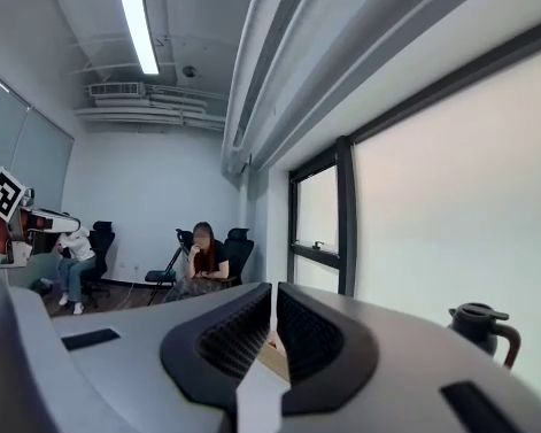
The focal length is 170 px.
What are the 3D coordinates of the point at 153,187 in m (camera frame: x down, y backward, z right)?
(-0.433, -2.468, -1.870)

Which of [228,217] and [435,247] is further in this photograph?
[228,217]

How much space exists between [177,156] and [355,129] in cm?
266.0

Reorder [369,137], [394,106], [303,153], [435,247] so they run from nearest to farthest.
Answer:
[435,247] → [394,106] → [369,137] → [303,153]

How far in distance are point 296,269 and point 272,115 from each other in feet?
5.216

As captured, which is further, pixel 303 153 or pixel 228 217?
pixel 228 217

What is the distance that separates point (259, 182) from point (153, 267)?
6.979ft

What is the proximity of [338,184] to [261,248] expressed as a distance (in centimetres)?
131.4

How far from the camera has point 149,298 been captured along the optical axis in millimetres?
2152

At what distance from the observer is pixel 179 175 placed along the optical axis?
2.589 meters

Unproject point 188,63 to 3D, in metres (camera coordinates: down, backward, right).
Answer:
(-2.060, -1.757, -1.136)

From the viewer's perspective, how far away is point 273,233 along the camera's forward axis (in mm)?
1937

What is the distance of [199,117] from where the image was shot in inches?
90.55

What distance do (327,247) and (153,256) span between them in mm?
2569

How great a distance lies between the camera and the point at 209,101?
2396 mm

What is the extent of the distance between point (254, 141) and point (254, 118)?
1.245 ft

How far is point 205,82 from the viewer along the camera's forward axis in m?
2.125

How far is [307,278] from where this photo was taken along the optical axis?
1.721 meters

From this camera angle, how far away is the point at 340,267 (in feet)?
3.660

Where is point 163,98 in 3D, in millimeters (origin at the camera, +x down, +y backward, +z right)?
(-1778, -2090, -1654)

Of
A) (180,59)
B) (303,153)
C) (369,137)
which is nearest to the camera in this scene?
(369,137)

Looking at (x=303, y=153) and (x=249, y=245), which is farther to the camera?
(x=249, y=245)

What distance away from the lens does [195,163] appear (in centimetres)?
265.9
